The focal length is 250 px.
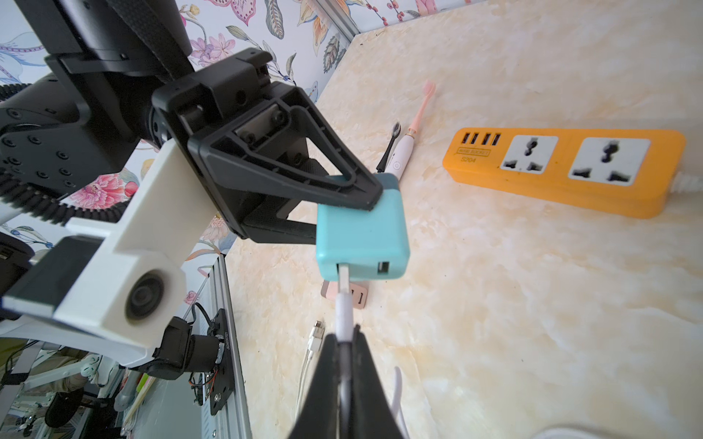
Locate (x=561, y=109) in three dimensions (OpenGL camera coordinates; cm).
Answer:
(20.7, 8.9, -23.3)

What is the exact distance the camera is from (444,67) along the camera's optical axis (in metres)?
0.366

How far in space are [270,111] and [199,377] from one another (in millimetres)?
631

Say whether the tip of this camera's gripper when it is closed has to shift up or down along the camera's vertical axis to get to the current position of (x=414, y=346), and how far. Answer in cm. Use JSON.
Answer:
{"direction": "down", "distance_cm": 7.8}

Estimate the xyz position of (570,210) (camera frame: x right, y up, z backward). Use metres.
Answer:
(0.187, 0.000, -0.202)

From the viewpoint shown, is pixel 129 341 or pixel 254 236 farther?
pixel 254 236

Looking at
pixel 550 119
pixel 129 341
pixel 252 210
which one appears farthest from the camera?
pixel 550 119

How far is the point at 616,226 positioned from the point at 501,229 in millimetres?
74

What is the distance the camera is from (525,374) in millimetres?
185

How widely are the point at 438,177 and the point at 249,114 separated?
0.811 feet

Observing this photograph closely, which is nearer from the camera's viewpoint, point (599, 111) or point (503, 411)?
point (503, 411)

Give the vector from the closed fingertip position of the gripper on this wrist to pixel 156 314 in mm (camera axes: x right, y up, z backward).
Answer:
(-79, 10, -8)

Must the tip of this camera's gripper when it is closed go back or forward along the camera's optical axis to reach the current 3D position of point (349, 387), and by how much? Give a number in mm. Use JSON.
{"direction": "back", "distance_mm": 25}

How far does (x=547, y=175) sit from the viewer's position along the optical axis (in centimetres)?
19.7

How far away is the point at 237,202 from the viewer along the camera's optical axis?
0.138m

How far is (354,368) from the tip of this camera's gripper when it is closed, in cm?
2.2

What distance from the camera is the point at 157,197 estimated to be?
0.112 metres

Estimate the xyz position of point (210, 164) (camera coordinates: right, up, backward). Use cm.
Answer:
(-5.9, 1.9, -10.9)

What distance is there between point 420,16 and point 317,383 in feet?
2.020

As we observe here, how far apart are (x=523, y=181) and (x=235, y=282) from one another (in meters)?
0.620

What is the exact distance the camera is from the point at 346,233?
10.2 cm

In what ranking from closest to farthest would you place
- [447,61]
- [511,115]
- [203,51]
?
[511,115] < [447,61] < [203,51]

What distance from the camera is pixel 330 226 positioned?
0.343ft

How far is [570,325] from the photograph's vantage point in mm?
178

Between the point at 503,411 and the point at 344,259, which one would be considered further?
the point at 503,411

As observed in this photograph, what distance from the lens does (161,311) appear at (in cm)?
10.6

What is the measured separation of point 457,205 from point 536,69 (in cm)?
16.0
